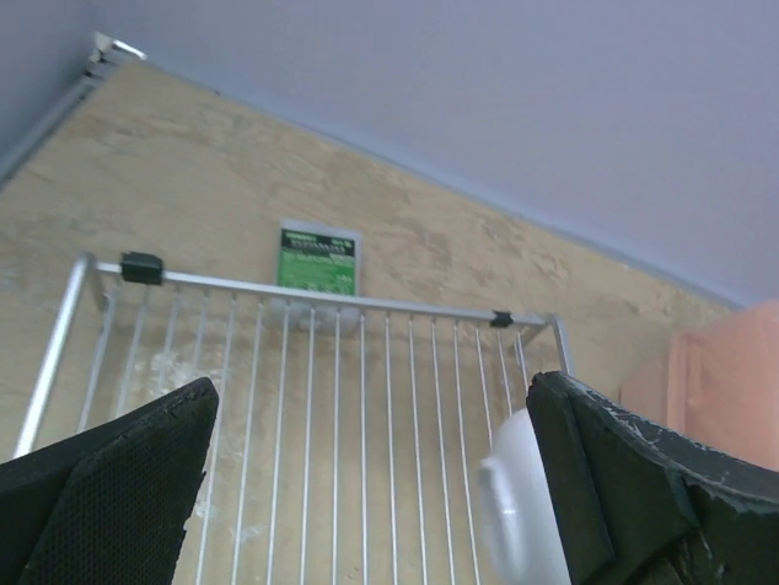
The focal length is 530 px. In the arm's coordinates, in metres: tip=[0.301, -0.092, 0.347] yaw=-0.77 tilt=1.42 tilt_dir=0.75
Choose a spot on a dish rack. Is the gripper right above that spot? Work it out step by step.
Dish rack: pixel (338, 495)
Spot straight below the gripper: (259, 548)
Error right in the image ~ 0.060 m
Error up in the image ~ 0.044 m
Image right, in the arm's axes = (cos(yaw), sin(yaw)) = (cos(-0.77), sin(-0.77)) = (0.718, -0.696)
Image up, in the arm's axes = (-sin(yaw), cos(yaw)) = (0.696, 0.718)
Move = error right * image right + error up * image up = 0.060 * (0.718, -0.696) + 0.044 * (0.696, 0.718) = (0.074, -0.010) m
Target = tip + move = (0.301, -0.092) + (0.074, -0.010) = (0.375, -0.102) m
Distance to move = sqrt(0.074**2 + (-0.010)**2) = 0.075 m
Lined up (within 0.02 m)? 0.075 >= 0.02, so no
